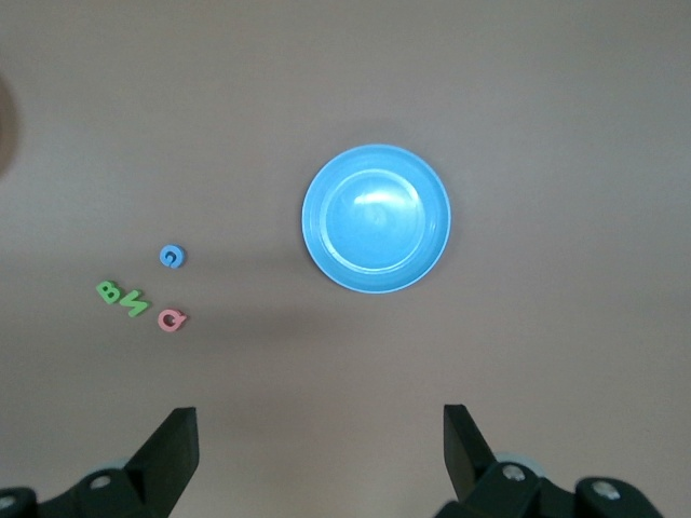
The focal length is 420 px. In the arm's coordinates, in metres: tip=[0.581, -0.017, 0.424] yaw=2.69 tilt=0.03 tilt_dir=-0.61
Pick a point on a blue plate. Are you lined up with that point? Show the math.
Blue plate: pixel (375, 209)
Going straight down, the gripper lands at: (345, 270)
Error right in the picture ≈ 0.041 m
Error up in the picture ≈ 0.082 m
Picture right, in the arm's axes = (cos(yaw), sin(yaw)) = (cos(2.69), sin(2.69)) = (-0.900, 0.436)
Picture up, in the arm's axes = (-sin(yaw), cos(yaw)) = (-0.436, -0.900)
Move = error right · picture right + error up · picture up = 0.041 · (-0.900, 0.436) + 0.082 · (-0.436, -0.900) = (-0.073, -0.056) m
Goal = tip + move = (0.581, -0.017) + (-0.073, -0.056) = (0.508, -0.073) m
Distance to move = √((-0.073)² + (-0.056)²) = 0.092 m
Lined up (within 0.02 m)? 0.092 ≥ 0.02, so no
